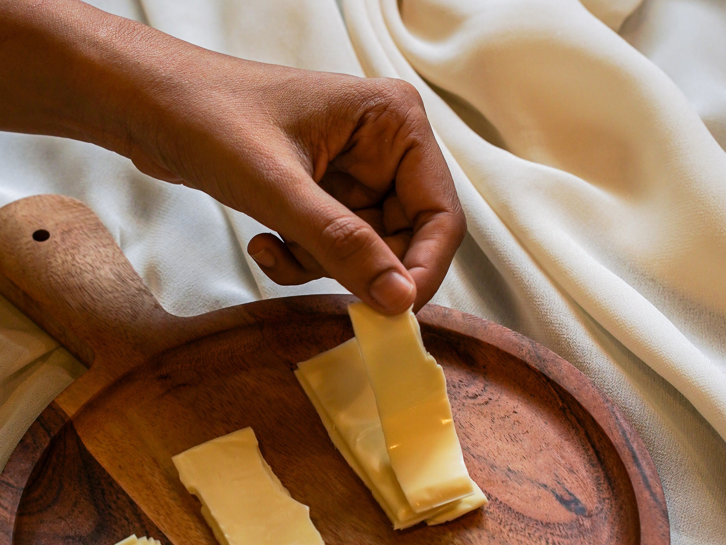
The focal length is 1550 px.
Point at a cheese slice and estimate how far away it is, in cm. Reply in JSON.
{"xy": [411, 408], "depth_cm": 46.7}
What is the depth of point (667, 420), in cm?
49.4
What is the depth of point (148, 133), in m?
0.505
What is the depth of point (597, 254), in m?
0.535
